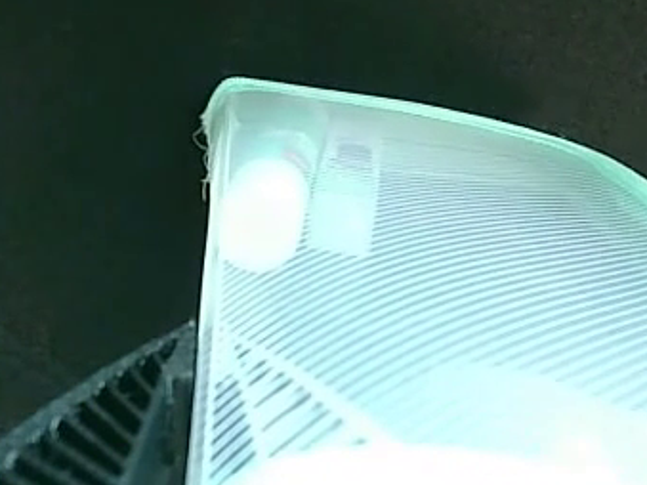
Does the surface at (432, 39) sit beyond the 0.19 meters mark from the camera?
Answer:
Yes.
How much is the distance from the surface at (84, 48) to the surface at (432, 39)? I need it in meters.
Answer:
0.099
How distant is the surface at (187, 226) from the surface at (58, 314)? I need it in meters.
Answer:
0.044
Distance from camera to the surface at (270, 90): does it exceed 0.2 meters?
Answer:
Yes.
